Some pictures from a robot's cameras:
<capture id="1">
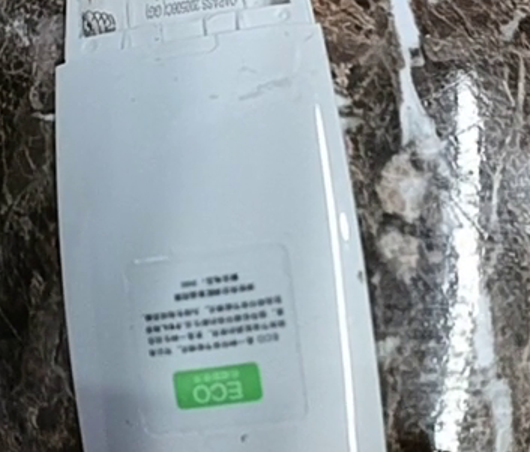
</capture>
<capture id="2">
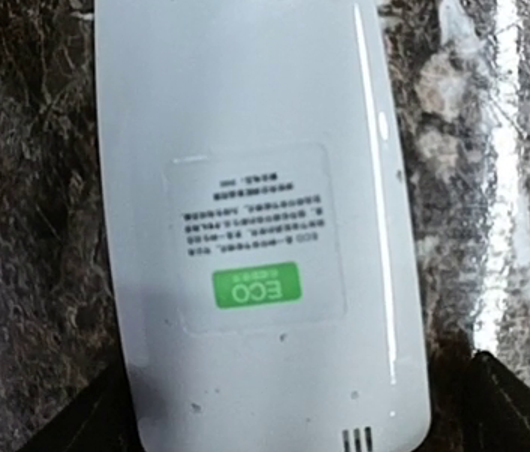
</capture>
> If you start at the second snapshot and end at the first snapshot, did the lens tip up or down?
up
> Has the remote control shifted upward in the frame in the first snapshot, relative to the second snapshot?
no
